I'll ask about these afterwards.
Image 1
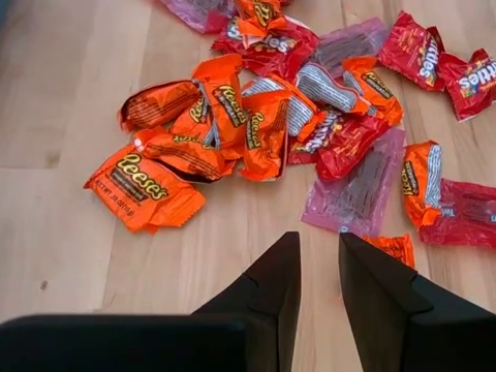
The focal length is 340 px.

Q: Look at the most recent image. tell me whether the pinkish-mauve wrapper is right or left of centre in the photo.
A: Right.
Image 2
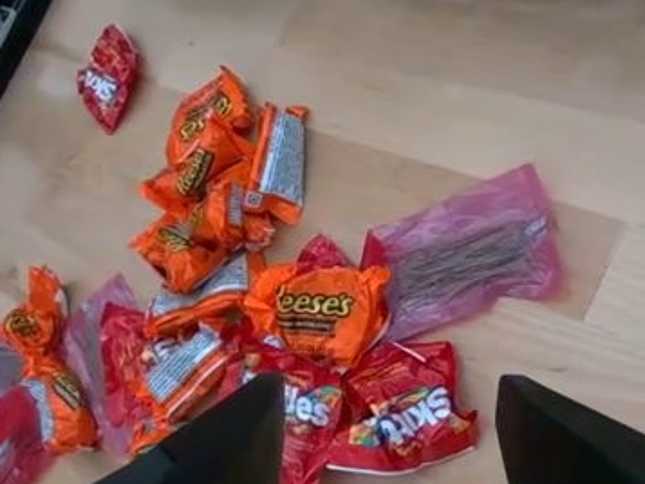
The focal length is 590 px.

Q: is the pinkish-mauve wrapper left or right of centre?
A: Right.
